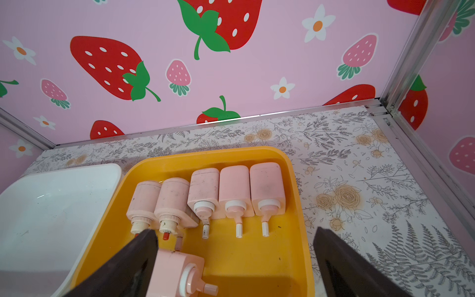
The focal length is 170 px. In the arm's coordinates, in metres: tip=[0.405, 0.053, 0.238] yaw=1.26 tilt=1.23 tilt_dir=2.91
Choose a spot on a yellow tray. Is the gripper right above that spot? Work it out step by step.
Yellow tray: at (254, 265)
Spot straight below the gripper: (267, 287)
Offset right in the image ≈ -0.017 m
Offset up in the image ≈ 0.027 m
Image right, in the arm's axes = (cos(yaw), sin(yaw)) = (cos(1.26), sin(1.26)) = (0.306, 0.952)
Image up, in the arm's axes = (-sin(yaw), cos(yaw)) = (-0.952, 0.306)
Move = offset right · image right + offset up · image up = -0.017 · (0.306, 0.952) + 0.027 · (-0.952, 0.306) = (-0.031, -0.008) m
New position = tip + move = (0.405, 0.053) + (-0.031, -0.008) = (0.374, 0.045) m
Distance to move = √((-0.031)² + (-0.008)²) = 0.032 m
Lined up (within 0.02 m)? 0.032 ≥ 0.02, so no
